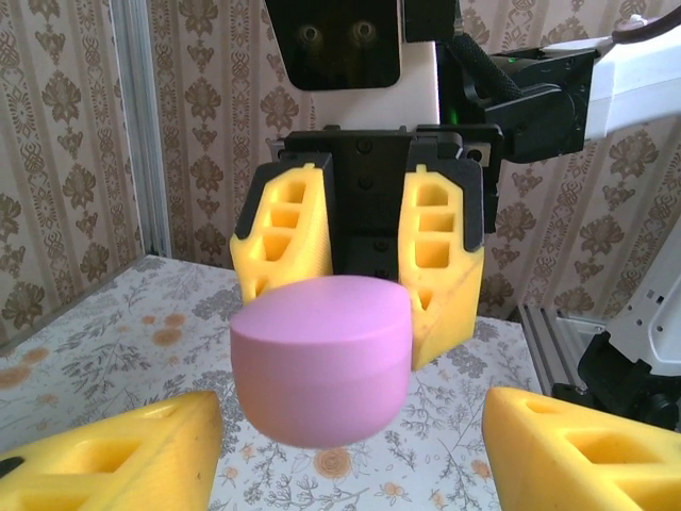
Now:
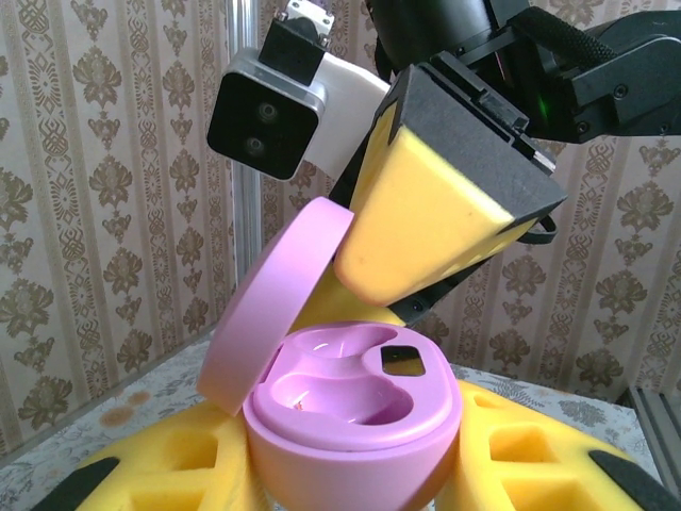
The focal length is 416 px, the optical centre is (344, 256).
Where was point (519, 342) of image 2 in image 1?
hidden
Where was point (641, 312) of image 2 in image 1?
[530, 239]
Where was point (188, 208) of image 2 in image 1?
[72, 141]
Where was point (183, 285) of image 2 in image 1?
[76, 230]
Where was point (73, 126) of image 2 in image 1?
out of view
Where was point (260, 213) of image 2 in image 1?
[160, 148]
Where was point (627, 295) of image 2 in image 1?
[519, 224]
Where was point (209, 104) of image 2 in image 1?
[84, 15]
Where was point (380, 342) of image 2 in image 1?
moved
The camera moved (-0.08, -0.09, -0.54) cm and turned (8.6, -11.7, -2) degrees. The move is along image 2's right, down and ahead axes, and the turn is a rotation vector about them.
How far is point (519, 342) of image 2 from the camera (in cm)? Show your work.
Same point in image 1: hidden, so can't triangulate
Estimated depth: about 71.7 cm
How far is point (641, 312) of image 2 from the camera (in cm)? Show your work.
Same point in image 1: (530, 239)
Lens distortion: small
Corrected for the turn = (530, 239) rotated by (-8.6, 11.7, 2) degrees = (645, 313)
Shift in x = 645 - 641 = 4 px, too small to triangulate
Estimated depth: about 63.0 cm
